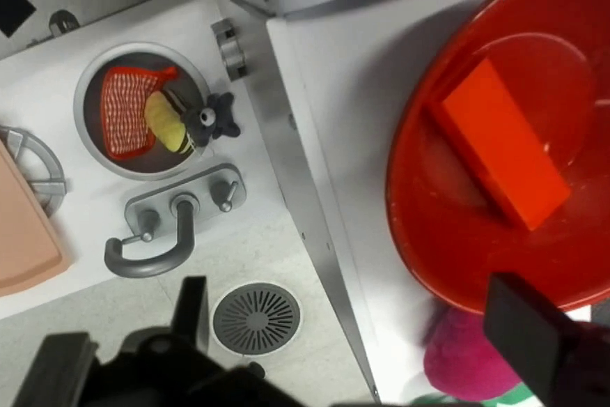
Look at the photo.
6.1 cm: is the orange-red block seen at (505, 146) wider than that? nope
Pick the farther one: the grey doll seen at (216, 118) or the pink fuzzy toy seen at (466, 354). grey doll
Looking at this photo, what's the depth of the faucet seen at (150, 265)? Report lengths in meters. 0.522
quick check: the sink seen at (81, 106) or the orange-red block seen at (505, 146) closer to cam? orange-red block
